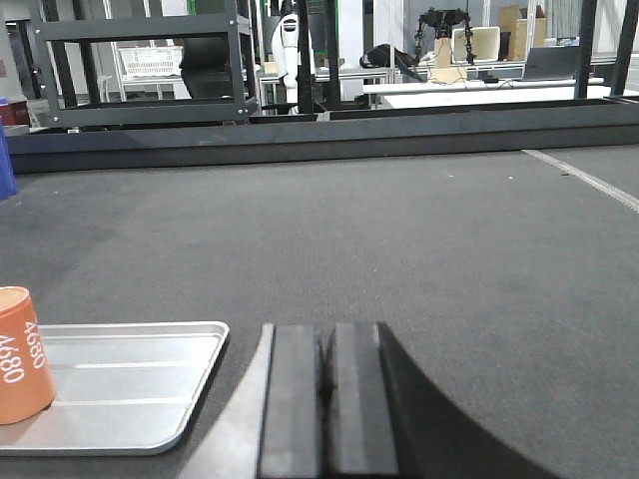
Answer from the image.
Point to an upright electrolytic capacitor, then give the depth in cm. I don't see the upright electrolytic capacitor anywhere in the frame.
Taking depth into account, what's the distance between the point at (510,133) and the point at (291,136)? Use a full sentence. Going straight from the point at (510,133) to the point at (291,136) covers 45.2 cm.
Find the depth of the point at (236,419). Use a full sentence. The distance between the lens and the point at (236,419) is 8.1 cm.
